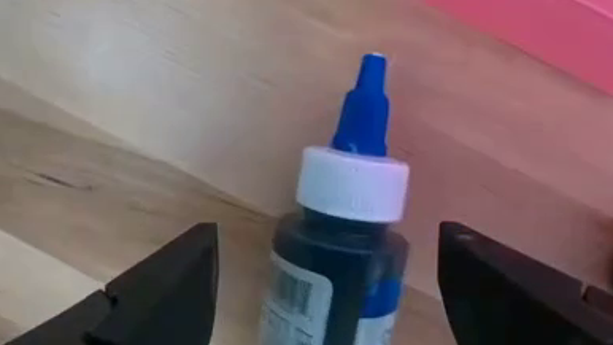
**Question:** Am I, at my fingertips, closer than 4 centimeters to the blue-tipped food coloring bottle near (x=339, y=266)? (Y/N)
**Answer:** Y.

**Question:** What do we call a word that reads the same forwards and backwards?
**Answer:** A palindrome

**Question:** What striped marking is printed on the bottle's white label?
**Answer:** Barcode

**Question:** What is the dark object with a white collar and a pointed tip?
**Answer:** It is a small bottle with a nozzle top.

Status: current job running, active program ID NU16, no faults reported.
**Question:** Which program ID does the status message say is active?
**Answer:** The active program ID is NU16.

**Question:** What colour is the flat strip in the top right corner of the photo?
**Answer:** The strip in the top right corner is pinkish red.

